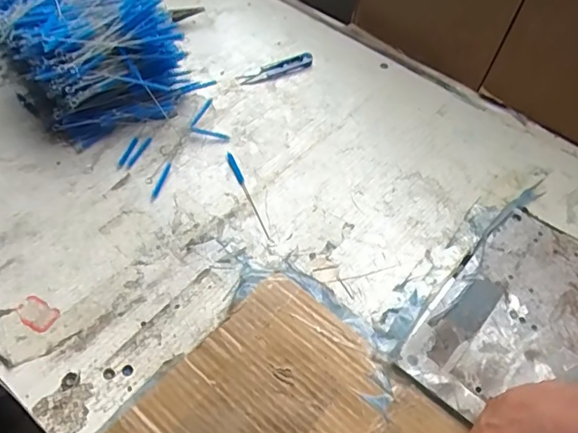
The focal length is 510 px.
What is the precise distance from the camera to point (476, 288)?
0.467m

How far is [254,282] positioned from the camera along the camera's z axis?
0.467m

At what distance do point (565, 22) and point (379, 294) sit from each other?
40.4cm

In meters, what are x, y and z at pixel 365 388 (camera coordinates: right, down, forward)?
(0.062, 0.140, 0.413)

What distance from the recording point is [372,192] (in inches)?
21.56

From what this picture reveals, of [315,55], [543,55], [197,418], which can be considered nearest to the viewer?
[197,418]

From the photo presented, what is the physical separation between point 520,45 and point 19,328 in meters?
0.627

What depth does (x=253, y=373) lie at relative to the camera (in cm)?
41.7

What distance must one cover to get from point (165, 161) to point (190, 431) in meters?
0.283

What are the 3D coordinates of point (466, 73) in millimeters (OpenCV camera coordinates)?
(236, -190, 673)

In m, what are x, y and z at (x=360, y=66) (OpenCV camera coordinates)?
(0.097, -0.204, 0.690)

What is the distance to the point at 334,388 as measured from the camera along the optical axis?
412 millimetres

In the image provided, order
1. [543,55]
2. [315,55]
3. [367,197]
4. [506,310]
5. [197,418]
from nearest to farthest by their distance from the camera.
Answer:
[197,418] < [506,310] < [367,197] < [543,55] < [315,55]

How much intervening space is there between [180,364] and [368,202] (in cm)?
25.1

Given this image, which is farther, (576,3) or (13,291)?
(576,3)

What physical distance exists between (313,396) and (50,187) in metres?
0.340

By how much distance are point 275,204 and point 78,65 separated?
0.798ft

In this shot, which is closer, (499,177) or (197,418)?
(197,418)

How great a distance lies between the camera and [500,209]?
0.540 meters

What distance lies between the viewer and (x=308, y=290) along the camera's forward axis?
1.529 feet

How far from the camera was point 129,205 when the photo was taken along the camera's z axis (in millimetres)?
517

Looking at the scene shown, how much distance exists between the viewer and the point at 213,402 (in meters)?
0.405

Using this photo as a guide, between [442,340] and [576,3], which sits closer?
[442,340]
